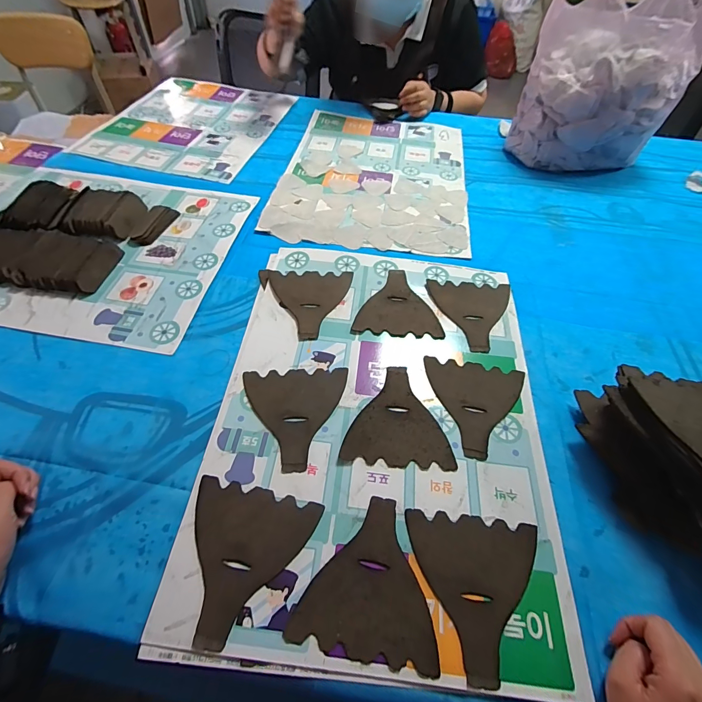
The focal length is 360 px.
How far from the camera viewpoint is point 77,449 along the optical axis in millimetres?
404

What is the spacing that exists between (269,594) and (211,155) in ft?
2.737

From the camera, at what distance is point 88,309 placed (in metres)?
0.520

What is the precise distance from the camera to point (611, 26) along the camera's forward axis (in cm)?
64.2

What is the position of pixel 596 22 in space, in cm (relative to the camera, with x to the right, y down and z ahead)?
(44.7, -59.8, 65.2)

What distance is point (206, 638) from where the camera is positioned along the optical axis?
0.309 m

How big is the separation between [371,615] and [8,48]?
2.053 meters

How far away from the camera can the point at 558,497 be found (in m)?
0.395

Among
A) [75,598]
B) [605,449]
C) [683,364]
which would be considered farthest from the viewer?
[683,364]

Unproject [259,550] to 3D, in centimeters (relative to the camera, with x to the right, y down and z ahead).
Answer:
(-8.9, 19.5, 35.0)

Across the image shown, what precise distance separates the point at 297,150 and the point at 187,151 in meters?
0.240

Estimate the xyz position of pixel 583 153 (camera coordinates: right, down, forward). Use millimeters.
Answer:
(491, -417, 758)

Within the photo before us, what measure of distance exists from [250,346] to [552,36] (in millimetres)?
845

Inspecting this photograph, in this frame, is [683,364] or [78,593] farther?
[683,364]

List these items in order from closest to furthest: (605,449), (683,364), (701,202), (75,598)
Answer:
(75,598) < (605,449) < (683,364) < (701,202)

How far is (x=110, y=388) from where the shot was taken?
0.453 meters

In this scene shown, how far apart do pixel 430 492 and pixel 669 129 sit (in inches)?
69.51

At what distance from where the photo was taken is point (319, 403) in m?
0.447

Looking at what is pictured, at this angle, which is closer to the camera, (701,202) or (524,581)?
(524,581)

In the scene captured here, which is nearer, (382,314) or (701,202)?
(382,314)

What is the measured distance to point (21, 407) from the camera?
0.425 m

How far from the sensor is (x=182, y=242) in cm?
61.3

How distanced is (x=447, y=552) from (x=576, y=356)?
1.077 feet
